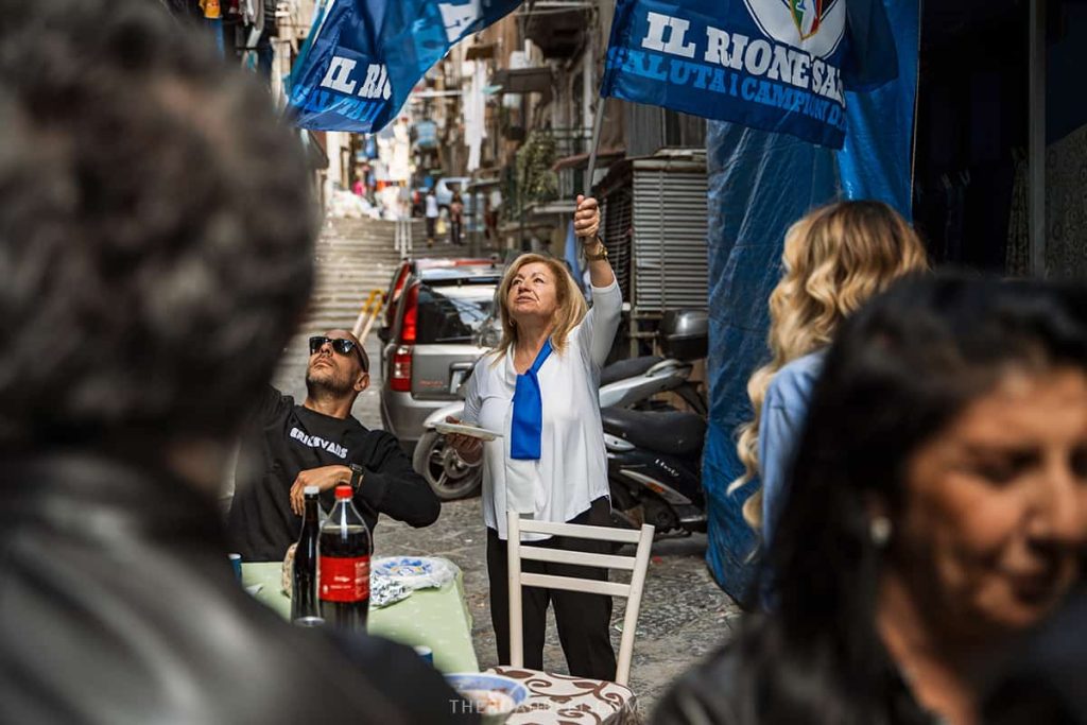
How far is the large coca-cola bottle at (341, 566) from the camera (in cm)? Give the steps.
Edges: (345, 485), (345, 627)
Actual span ~ 33.9 cm
Span in the image = 627 - 485 = 142 px
Focal length ~ 1270 px
Distance from the camera = focal length * actual span / span in the image = 1270 * 33.9 / 142 = 303.2 cm
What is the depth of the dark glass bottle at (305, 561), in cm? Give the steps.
Edges: (307, 487), (304, 618)
Actual span ~ 34.0 cm
Span in the image = sqrt((307 - 304)**2 + (618 - 487)**2) = 131 px
Distance from the camera = focal length * actual span / span in the image = 1270 * 34.0 / 131 = 329.6 cm
